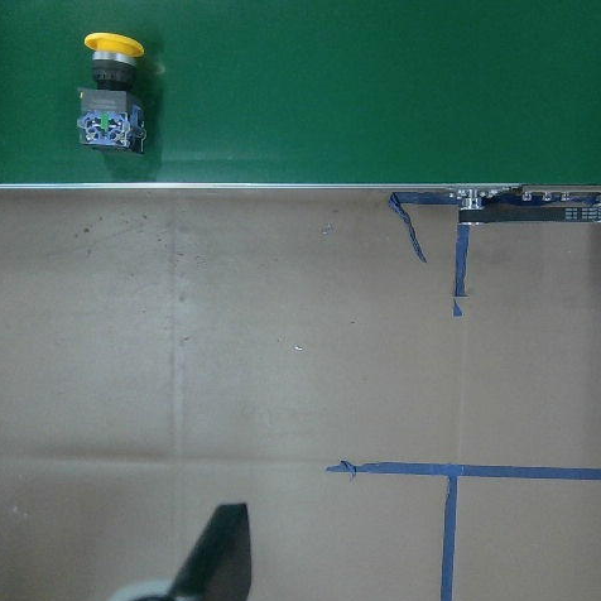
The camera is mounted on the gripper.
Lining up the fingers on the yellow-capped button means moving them 21 centimetres left and 22 centimetres up.
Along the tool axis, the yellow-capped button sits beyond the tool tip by 28 centimetres.
